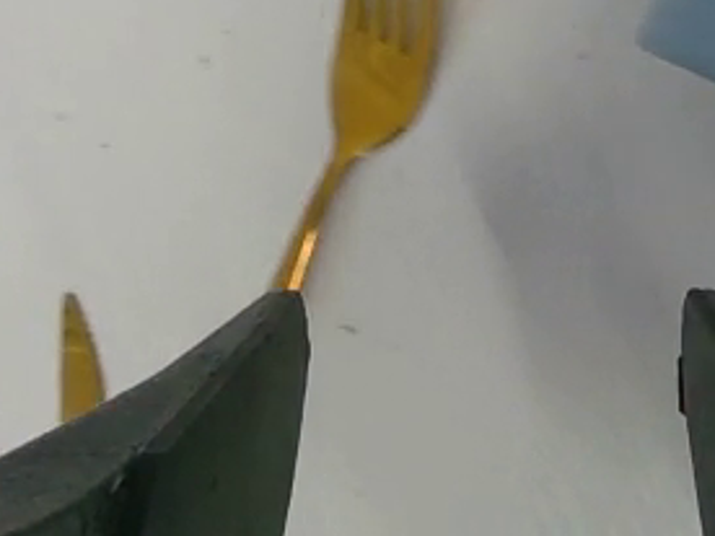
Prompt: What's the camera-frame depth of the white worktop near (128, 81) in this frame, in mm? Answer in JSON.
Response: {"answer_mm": 245}

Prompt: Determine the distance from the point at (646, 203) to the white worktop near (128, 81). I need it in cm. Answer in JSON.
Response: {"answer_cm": 13.3}

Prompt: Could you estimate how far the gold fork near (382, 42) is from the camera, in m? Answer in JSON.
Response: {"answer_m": 0.196}

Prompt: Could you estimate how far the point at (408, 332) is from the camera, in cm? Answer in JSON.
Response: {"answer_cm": 20.2}

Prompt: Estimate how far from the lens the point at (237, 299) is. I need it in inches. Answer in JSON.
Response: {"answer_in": 9.0}

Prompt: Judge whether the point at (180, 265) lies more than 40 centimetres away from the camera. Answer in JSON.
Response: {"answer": false}

